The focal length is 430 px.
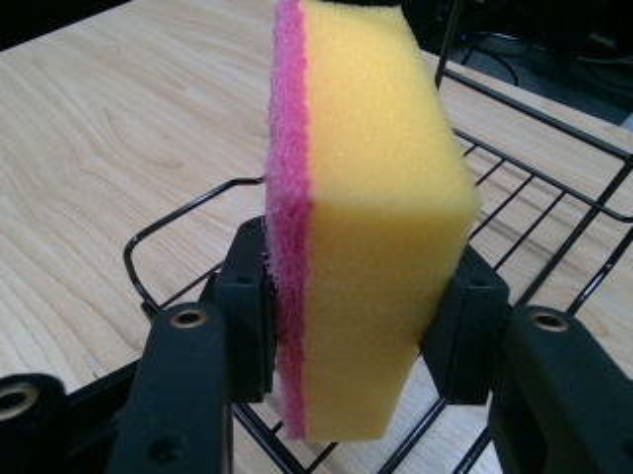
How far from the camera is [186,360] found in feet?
0.198

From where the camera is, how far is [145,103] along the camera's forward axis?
333 mm

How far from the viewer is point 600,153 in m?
0.296

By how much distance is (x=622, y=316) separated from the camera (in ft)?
0.711

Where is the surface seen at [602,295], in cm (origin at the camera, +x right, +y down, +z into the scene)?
(14.8, 3.0, 22.4)

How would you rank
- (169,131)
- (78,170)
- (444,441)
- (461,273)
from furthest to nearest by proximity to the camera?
(169,131) > (78,170) > (444,441) > (461,273)

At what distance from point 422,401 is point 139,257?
0.166 meters

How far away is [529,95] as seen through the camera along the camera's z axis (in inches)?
13.34

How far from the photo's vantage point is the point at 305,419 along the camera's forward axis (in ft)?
0.344

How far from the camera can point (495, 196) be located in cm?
26.9

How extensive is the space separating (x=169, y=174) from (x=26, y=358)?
135 millimetres

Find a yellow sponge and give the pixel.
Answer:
(374, 198)

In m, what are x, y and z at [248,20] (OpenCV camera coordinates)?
(-0.067, -0.214, 0.422)

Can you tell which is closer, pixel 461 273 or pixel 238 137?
pixel 461 273

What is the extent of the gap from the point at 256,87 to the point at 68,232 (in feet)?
0.596

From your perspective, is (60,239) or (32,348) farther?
(60,239)

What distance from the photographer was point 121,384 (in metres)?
0.067

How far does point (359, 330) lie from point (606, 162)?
0.288 m
